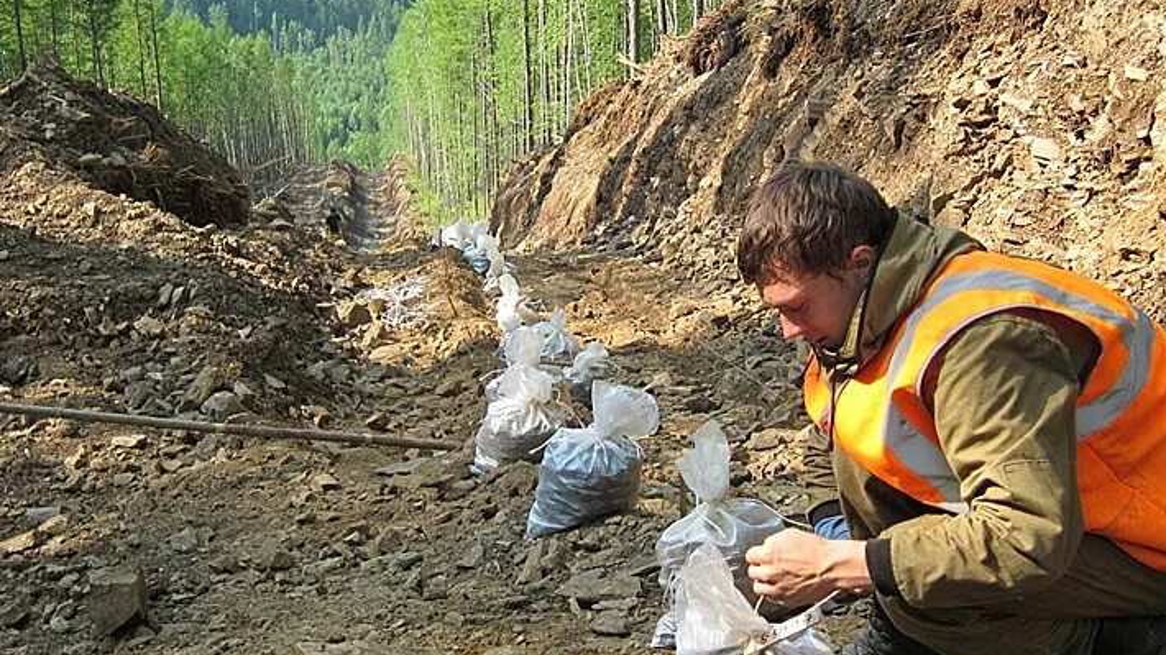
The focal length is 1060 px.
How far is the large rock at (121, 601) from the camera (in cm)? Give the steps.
Edges: (114, 566), (114, 635)
Physical size ~ 26.8 cm
Size in the image = 635 - 566 = 69 px
Depth = focal length * physical size / size in the image = 1060 * 26.8 / 69 = 411.7 cm
